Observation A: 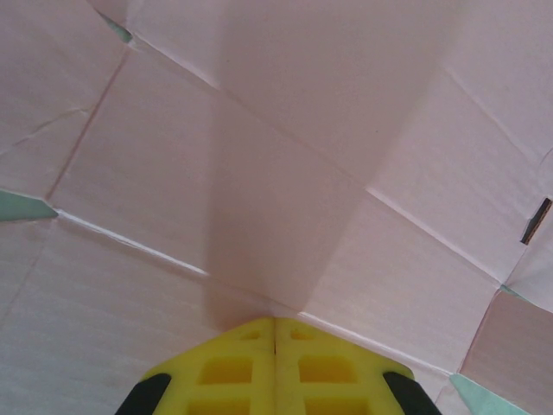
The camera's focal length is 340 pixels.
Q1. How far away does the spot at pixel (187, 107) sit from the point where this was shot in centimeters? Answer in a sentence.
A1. That's 7.6cm.

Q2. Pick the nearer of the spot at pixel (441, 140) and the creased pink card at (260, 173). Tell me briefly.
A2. Looks like the creased pink card at (260, 173).

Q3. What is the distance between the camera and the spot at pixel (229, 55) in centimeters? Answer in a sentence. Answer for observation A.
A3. It's roughly 7.8cm from the lens.

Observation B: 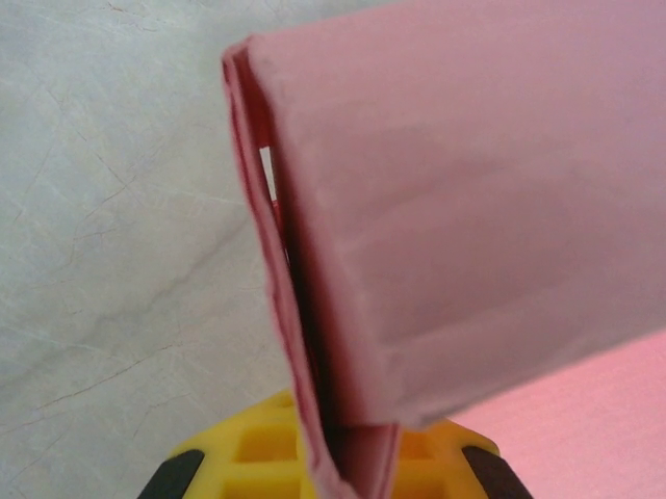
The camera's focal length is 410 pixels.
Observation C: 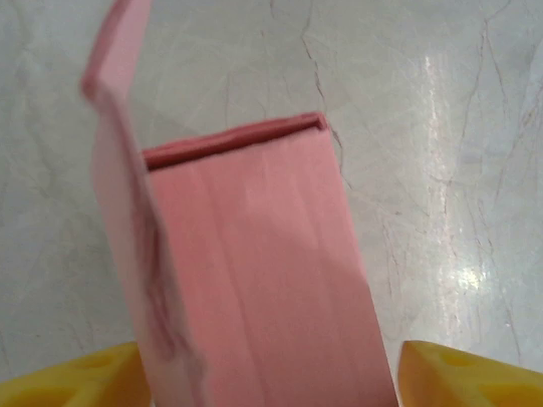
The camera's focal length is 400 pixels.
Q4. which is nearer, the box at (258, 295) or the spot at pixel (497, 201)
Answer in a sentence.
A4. That's the box at (258, 295).

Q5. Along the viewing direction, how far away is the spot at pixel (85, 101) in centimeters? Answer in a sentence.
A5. The spot at pixel (85, 101) sits about 16.8cm away.

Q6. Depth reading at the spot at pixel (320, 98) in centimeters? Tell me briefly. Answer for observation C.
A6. Depth: 17.6cm.

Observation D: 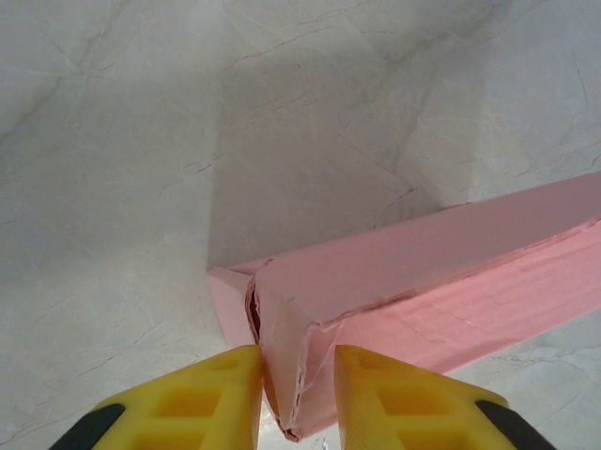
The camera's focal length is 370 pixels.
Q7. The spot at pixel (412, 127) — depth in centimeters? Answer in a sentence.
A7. It's about 23.3cm away.

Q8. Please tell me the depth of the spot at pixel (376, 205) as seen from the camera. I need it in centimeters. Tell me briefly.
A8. Close to 22.1cm.

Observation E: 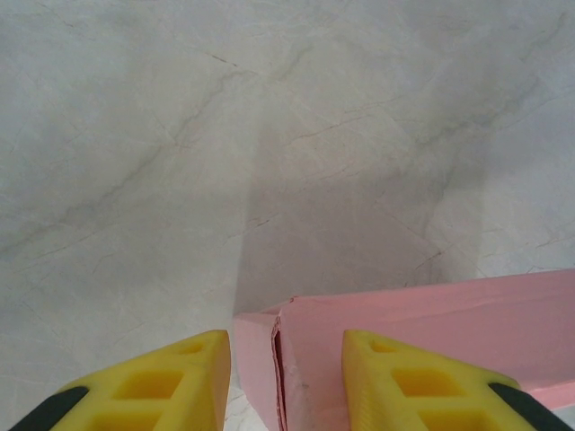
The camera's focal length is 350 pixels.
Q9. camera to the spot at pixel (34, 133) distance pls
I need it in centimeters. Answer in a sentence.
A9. The spot at pixel (34, 133) sits about 19.6cm away.

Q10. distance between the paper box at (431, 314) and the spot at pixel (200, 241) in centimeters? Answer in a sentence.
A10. It's about 13.4cm.

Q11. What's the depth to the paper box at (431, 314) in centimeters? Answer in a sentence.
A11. It's about 11.3cm away.

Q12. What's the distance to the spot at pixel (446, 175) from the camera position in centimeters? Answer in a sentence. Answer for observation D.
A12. I'd say 23.9cm.

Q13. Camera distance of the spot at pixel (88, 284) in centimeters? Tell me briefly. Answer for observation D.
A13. Looks like 17.0cm.

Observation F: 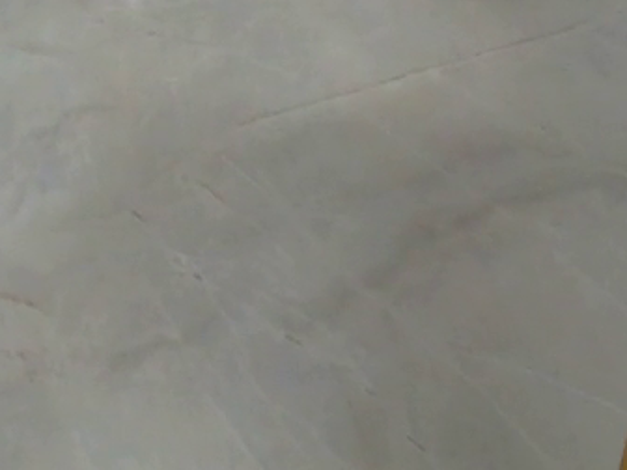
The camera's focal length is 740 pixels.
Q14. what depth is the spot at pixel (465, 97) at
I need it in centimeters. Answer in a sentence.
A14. The depth is 20.5cm.

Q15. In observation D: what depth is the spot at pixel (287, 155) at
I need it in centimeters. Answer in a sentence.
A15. The camera is 20.5cm from the spot at pixel (287, 155).

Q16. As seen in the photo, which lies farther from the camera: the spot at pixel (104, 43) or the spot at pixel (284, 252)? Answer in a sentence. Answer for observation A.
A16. The spot at pixel (284, 252) is farther.

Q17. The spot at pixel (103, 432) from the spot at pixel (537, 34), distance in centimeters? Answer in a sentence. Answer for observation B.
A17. It's about 17.6cm.

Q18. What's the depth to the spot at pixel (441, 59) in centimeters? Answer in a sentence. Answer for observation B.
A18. I'd estimate 10.9cm.

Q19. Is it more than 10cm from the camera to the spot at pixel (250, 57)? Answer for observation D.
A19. yes

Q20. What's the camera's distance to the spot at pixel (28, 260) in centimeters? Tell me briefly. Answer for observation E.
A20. Approximately 18.1cm.

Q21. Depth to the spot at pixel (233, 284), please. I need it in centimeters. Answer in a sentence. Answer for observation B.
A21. Its depth is about 13.7cm.

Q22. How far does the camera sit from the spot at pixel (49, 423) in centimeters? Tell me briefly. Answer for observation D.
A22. Close to 16.2cm.

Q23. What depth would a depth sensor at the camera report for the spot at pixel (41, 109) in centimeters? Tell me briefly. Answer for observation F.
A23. Looks like 23.2cm.

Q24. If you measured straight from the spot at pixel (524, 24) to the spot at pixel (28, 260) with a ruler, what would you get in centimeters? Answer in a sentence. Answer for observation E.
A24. I get 43.3cm.

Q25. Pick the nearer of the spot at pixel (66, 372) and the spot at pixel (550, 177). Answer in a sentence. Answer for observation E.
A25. The spot at pixel (66, 372) is closest.

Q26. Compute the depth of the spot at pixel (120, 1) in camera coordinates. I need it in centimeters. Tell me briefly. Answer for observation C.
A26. Estimated at 17.0cm.

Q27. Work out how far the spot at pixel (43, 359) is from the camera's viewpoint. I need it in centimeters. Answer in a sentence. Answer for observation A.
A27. I'd estimate 7.4cm.

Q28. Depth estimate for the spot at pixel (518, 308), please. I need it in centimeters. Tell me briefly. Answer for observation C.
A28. Roughly 18.1cm from the viewpoint.

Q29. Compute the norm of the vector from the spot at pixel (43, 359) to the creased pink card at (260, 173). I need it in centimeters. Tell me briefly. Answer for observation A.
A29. Roughly 6.4cm.

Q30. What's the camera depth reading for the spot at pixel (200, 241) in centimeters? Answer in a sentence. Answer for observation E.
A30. I'd say 20.6cm.

